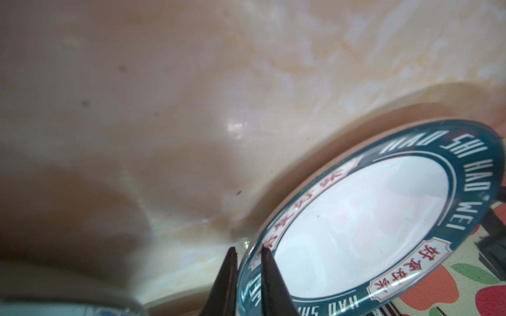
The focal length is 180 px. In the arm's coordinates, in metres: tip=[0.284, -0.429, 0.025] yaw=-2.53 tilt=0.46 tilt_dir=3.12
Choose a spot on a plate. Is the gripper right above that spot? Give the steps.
Plate: pixel (355, 233)
Where the gripper would land: (247, 256)
Error right in the image: about 0.082 m
Error up in the image: about -0.024 m, ignoring height (the point only appears above the landing spot because of the viewpoint)
Image right, in the arm's axes = (cos(yaw), sin(yaw)) = (cos(-2.53), sin(-2.53)) = (-0.819, -0.574)
Image up, in the arm's axes = (-sin(yaw), cos(yaw)) = (0.574, -0.819)
Move = error right * image right + error up * image up = 0.082 * (-0.819, -0.574) + (-0.024) * (0.574, -0.819) = (-0.081, -0.027) m
Goal = tip + move = (0.284, -0.429) + (-0.081, -0.027) = (0.203, -0.456) m
Length of the move = sqrt((-0.081)^2 + (-0.027)^2) = 0.085 m
Lined up (within 0.02 m)? 0.085 >= 0.02, so no
